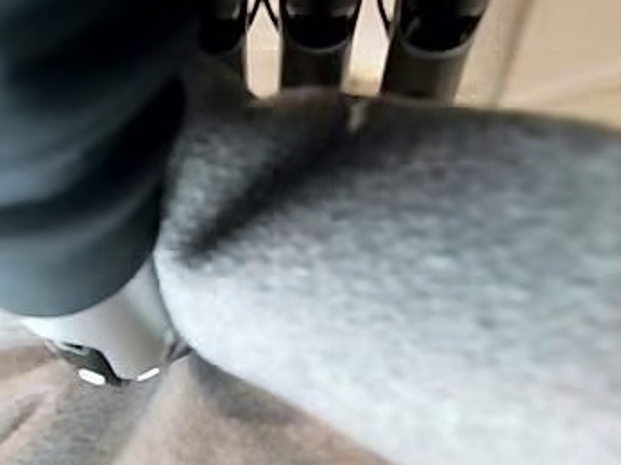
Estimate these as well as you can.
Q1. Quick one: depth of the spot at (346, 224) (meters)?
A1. 0.087 meters.

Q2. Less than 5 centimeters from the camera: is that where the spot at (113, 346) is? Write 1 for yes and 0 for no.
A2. 0

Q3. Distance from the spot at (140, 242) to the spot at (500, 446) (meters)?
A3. 0.061 meters.

